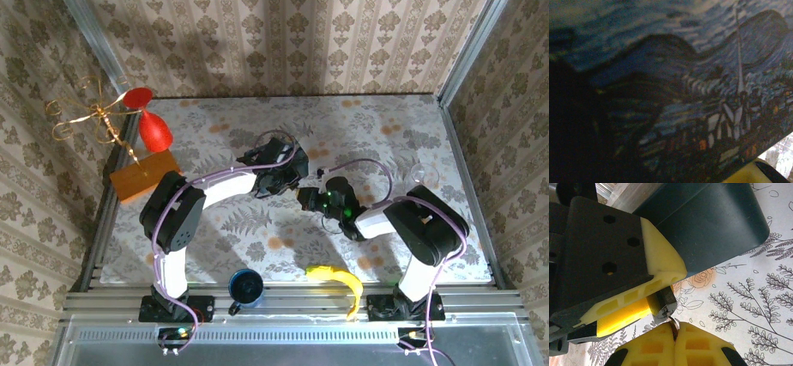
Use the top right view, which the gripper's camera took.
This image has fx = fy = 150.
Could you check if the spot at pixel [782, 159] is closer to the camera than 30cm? no
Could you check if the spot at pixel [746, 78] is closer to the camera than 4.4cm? no
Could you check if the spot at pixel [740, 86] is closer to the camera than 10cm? yes
